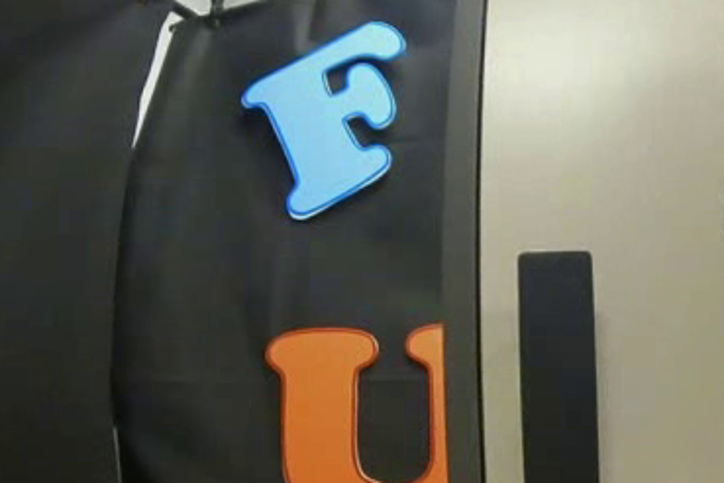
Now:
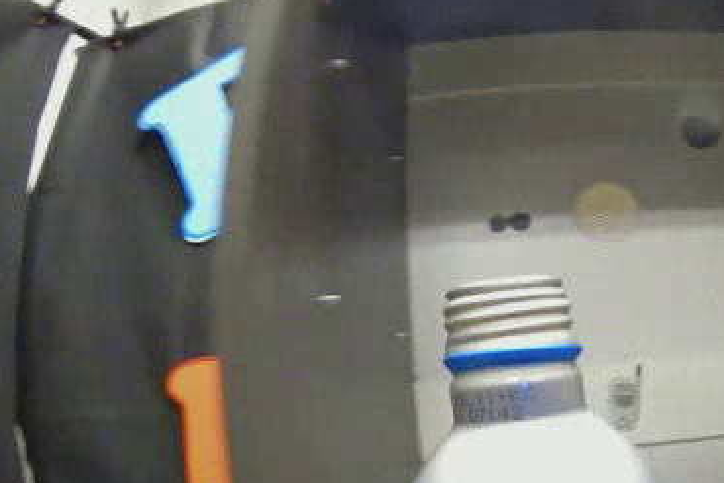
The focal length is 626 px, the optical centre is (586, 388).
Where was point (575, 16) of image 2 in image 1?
hidden
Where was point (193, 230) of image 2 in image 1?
[297, 208]
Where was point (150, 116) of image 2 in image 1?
[253, 95]
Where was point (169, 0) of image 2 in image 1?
out of view
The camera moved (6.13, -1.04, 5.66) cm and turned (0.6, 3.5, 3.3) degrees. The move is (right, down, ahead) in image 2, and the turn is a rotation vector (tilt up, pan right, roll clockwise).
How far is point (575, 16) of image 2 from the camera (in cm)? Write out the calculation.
Match in image 1: hidden, so can't triangulate
Estimated depth ≈ 47.2 cm
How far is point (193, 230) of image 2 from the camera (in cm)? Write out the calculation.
Match in image 1: (297, 208)
Lens distortion: too large to triangulate
Estimated depth ≈ 66.8 cm
